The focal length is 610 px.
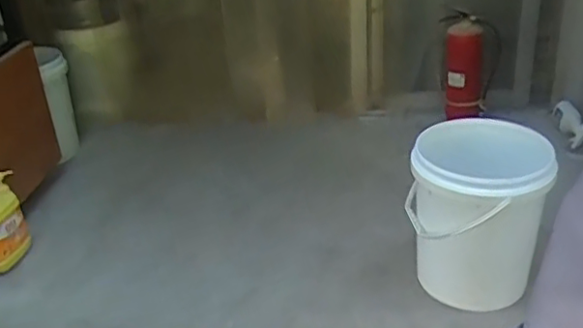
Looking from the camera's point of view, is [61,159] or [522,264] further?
[61,159]

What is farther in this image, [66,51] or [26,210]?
[66,51]

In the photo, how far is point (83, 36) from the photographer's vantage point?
205.1cm

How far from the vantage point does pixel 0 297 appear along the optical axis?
1.536m

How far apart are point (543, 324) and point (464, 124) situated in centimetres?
112.2

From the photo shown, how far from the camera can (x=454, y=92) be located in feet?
8.407

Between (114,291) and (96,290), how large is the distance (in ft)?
0.194

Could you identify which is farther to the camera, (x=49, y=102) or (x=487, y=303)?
(x=49, y=102)

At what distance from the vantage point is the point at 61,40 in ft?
6.630

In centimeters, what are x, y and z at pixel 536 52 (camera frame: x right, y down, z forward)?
(100.5, -45.7, 248.9)

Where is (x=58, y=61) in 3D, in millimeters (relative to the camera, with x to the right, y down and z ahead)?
(-826, -363, 2150)

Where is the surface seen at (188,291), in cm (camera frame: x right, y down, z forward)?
(-26.3, 32.4, 153.9)

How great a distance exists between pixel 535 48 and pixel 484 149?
4.311ft

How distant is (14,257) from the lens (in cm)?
164.7

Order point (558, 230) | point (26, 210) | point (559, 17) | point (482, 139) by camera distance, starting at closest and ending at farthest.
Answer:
1. point (558, 230)
2. point (482, 139)
3. point (26, 210)
4. point (559, 17)

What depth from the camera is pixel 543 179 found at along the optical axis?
1.336 meters

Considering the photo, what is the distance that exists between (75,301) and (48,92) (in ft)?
2.168

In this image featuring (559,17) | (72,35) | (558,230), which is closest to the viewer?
(558,230)

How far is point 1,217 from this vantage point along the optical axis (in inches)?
63.91

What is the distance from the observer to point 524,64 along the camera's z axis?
249.5 cm

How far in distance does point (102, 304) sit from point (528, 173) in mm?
1074

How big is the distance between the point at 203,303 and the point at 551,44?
180.6 cm

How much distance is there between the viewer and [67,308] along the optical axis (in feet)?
5.045
